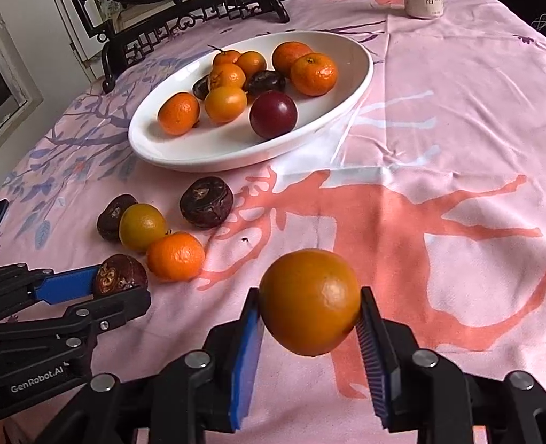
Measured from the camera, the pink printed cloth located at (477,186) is 0.184 meters away.
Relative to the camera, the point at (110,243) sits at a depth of 0.257 meters.
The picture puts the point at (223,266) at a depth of 0.209 meters.
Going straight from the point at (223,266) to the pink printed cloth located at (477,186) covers 0.175 meters.
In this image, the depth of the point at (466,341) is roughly 0.132 meters.
